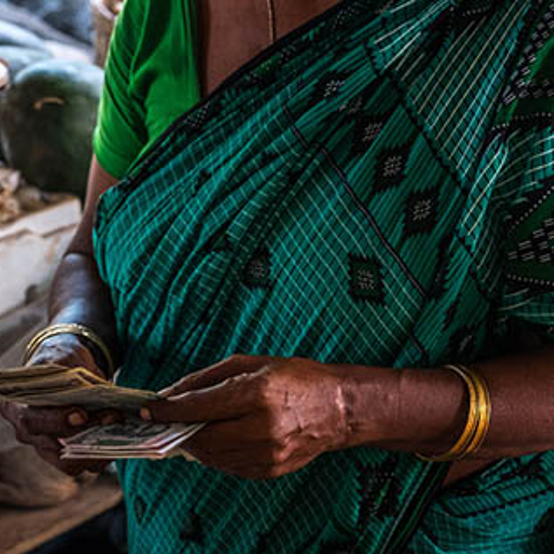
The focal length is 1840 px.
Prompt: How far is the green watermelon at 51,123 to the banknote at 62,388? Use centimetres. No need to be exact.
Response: Approximately 90 centimetres

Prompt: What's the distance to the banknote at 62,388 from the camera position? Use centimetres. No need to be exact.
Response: Approximately 139 centimetres

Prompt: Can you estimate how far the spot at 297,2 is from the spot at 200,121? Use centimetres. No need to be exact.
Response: Approximately 12 centimetres

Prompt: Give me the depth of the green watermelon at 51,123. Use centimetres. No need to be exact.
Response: Approximately 222 centimetres

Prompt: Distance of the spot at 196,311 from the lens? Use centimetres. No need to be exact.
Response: Approximately 147 centimetres

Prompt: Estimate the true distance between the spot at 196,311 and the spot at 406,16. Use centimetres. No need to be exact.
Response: Approximately 28 centimetres

